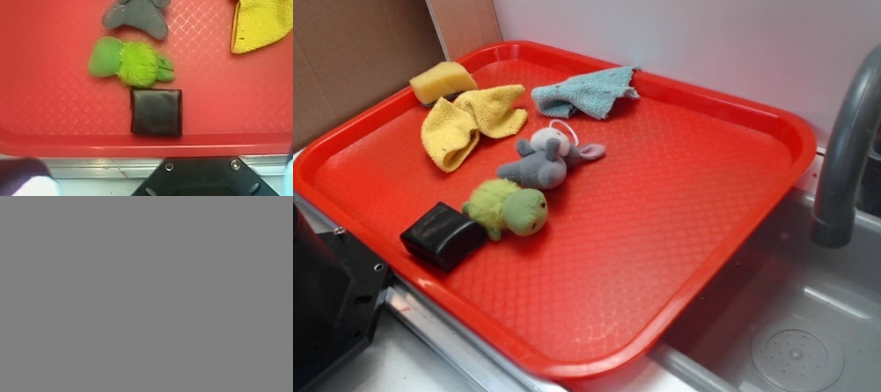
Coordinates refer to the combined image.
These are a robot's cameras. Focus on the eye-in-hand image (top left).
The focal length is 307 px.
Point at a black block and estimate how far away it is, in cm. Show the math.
Position in the image: (155, 113)
Opposite edges: (132, 112), (181, 112)
Apparent span = 181 − 132 = 49 px
Physical span ≈ 4.2 cm
Distance = focal length × physical span ÷ apparent span = 307 × 4.2 ÷ 49 = 26.3 cm
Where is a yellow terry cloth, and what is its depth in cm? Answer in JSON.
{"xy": [262, 1], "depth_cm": 25.4}
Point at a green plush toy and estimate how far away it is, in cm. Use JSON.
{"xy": [129, 62], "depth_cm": 25.9}
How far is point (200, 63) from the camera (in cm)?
27.7
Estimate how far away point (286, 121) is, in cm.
27.5
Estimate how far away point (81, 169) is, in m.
0.277
